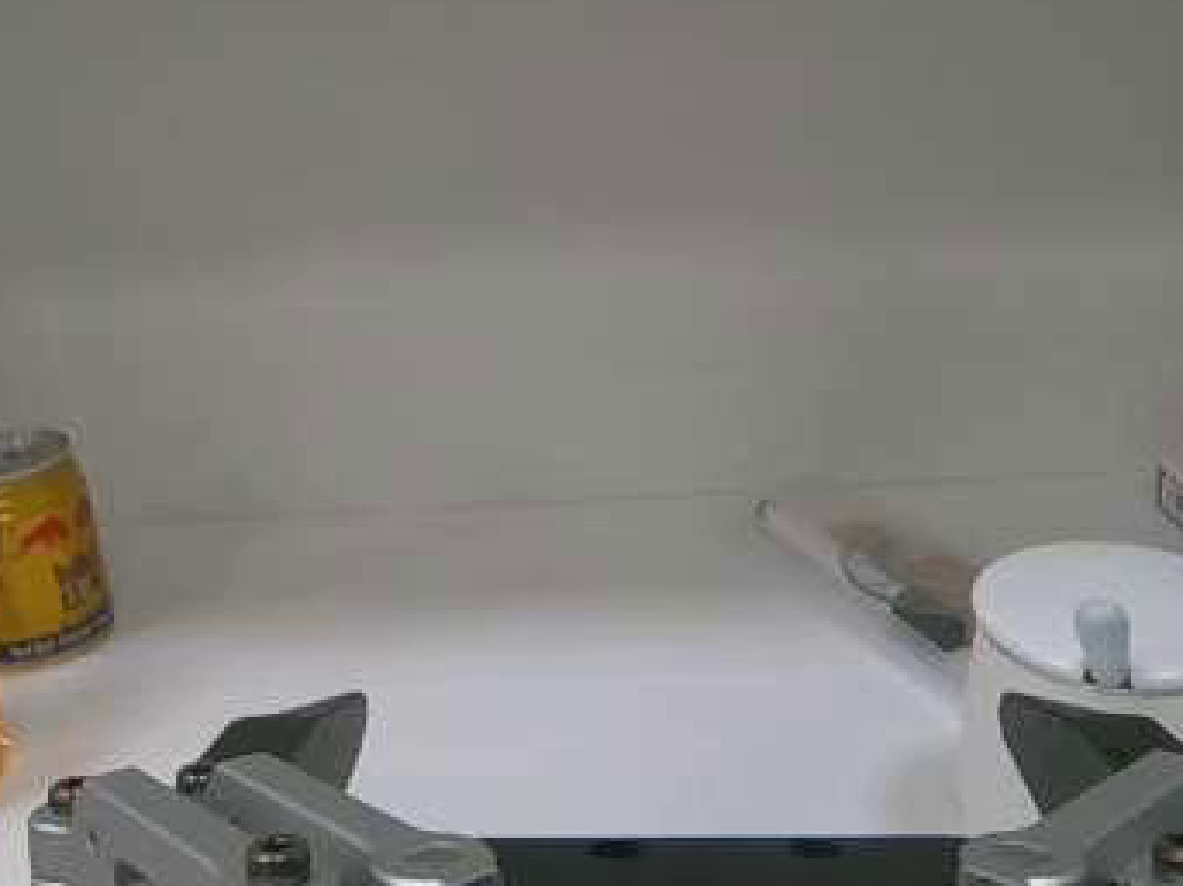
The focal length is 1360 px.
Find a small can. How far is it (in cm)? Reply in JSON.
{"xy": [25, 518], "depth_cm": 56.7}
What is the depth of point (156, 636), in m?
0.614
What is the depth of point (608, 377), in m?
0.701
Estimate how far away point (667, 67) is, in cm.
64.4
